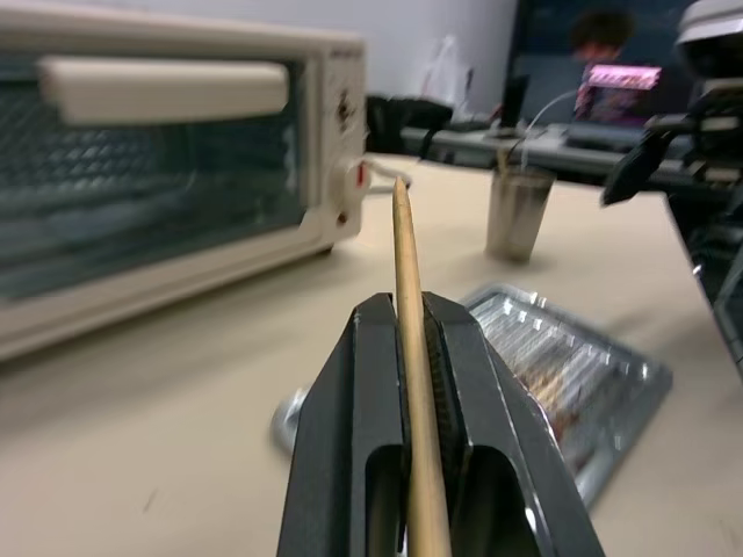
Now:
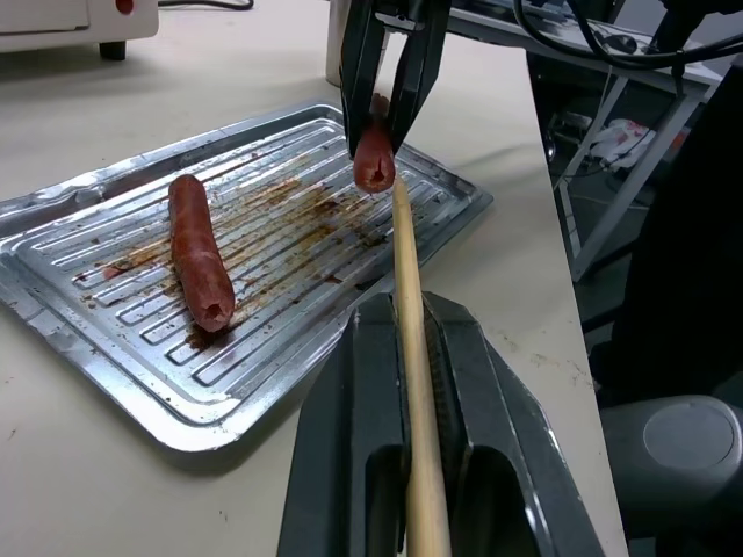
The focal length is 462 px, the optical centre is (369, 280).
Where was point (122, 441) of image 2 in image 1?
out of view
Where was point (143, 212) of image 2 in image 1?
hidden
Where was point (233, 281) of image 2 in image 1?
hidden
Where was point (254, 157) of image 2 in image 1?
hidden
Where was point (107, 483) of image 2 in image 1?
out of view
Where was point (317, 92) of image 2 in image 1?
[483, 266]
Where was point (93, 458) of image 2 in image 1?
out of view
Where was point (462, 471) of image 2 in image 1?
on the gripper
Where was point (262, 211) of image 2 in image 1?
hidden
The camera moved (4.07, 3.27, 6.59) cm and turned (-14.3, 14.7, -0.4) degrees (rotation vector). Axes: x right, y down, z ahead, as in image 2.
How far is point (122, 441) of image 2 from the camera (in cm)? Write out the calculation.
In image 1: out of view, so can't triangulate
Estimated depth ≈ 13.5 cm
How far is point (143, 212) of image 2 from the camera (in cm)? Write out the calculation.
In image 1: hidden, so can't triangulate
Estimated depth ≈ 21.2 cm
